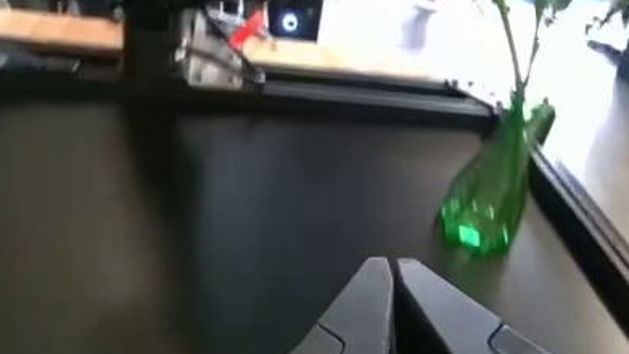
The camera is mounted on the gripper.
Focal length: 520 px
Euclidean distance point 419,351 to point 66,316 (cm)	27.9
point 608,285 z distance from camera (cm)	37.9
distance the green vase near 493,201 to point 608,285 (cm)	10.8
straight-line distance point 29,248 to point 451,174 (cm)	34.4
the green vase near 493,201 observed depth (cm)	39.4
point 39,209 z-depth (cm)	37.5
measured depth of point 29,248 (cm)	34.4
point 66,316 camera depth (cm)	30.6
